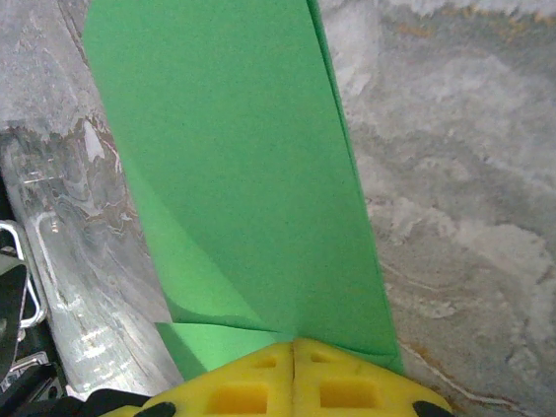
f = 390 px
<question>I want to know how far pixel column 268, row 216 is from the camera. [centimetres]</question>
<answer>9 centimetres</answer>
<question>20 centimetres — is pixel column 110, row 99 closer than that to the camera?</question>
<answer>yes</answer>
<question>What is the depth value of pixel column 260, row 251 in centimetres?</question>
<answer>10 centimetres</answer>
<question>Work out which of pixel column 369, row 36 and pixel column 124, row 234 is closer to the camera.</question>
<answer>pixel column 369, row 36</answer>
<question>Depth estimate for pixel column 369, row 364, please. [centimetres]</question>
<answer>8 centimetres</answer>
<question>Compute the depth of pixel column 359, row 127 in camera coordinates. [centimetres]</question>
<answer>7 centimetres</answer>
<question>What's the spatial distance between pixel column 110, row 99 and pixel column 369, row 36 in centimetres?</question>
<answer>11 centimetres</answer>
